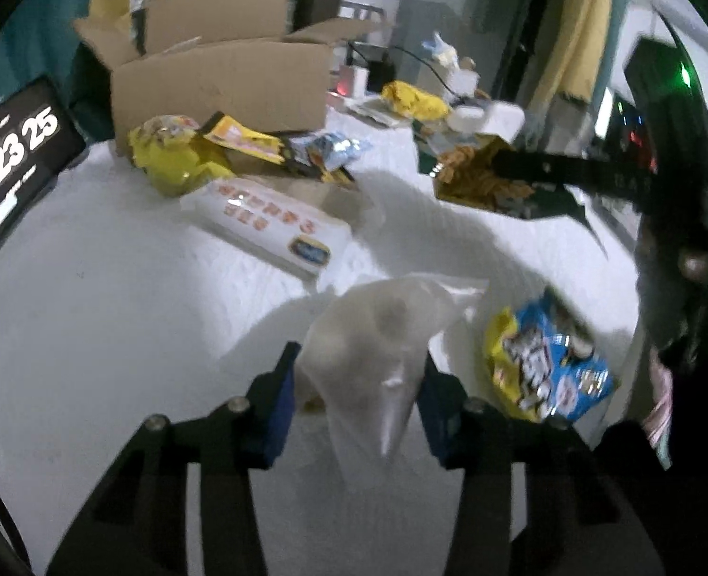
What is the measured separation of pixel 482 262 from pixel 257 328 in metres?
0.18

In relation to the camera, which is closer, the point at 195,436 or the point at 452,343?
the point at 195,436

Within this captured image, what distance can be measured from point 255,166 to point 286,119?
110mm

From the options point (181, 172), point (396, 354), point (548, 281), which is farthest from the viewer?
point (548, 281)

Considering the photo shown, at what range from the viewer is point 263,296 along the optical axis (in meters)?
0.17

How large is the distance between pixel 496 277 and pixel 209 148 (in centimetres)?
26.8

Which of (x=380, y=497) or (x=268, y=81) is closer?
(x=380, y=497)

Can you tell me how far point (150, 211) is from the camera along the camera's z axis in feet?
0.67

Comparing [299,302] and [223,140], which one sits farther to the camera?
[223,140]

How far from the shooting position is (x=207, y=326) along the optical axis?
0.15m

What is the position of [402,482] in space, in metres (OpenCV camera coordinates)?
(0.024, 0.097, 0.119)

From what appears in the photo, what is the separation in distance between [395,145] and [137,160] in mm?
311

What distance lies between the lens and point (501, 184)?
0.15 m

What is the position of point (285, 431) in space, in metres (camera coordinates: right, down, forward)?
(-0.023, 0.048, 0.086)

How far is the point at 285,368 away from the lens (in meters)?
0.10

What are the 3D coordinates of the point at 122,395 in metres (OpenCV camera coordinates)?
(-0.129, 0.061, 0.114)

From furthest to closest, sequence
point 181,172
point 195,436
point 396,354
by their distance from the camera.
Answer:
1. point 181,172
2. point 396,354
3. point 195,436

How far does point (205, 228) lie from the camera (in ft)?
0.66

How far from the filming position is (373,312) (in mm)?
101

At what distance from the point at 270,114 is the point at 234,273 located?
0.21m

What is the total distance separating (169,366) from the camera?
0.439ft

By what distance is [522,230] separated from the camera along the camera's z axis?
0.28 m

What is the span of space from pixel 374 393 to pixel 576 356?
139 millimetres
